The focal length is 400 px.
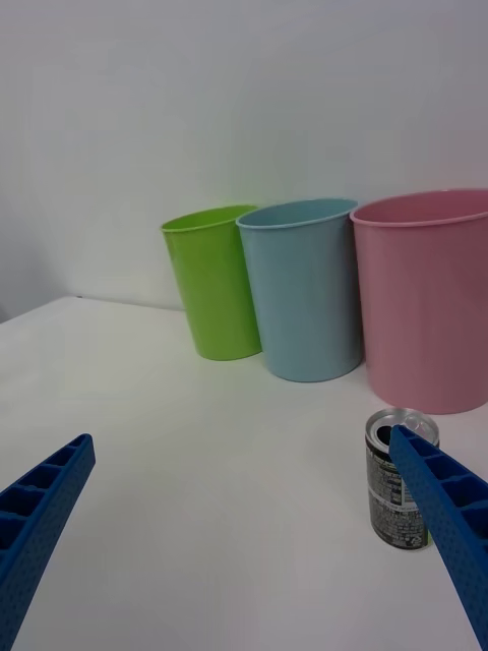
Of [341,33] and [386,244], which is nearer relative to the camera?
[386,244]

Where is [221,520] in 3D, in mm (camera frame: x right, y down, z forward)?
(-18, 181, 376)

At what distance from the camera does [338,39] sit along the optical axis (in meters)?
0.486

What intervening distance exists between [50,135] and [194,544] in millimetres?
896

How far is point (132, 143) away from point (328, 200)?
16.12 inches

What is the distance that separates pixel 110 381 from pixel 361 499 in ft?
1.472

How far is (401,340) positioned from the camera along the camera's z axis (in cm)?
43.2

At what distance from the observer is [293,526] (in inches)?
14.01

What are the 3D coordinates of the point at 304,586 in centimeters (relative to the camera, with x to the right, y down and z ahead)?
(5.0, 19.9, 30.6)

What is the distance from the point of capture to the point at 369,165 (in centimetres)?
53.0

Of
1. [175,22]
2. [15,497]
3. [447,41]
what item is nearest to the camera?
[15,497]

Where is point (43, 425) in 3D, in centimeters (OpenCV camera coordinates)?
(-28.8, 14.2, 58.1)

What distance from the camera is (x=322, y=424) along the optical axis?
473 mm

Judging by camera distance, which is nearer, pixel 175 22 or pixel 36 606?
pixel 36 606

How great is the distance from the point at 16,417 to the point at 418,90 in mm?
711

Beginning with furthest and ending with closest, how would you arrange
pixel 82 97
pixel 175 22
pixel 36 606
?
pixel 82 97 → pixel 175 22 → pixel 36 606

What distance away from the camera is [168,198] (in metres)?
0.767

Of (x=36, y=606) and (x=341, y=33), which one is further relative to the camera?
(x=341, y=33)

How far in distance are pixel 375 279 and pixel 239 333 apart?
25.7 cm

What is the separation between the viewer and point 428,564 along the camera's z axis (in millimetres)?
304

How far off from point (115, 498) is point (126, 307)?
63.5 cm

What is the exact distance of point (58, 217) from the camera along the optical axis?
3.311 ft

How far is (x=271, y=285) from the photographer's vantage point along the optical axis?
1.658 feet
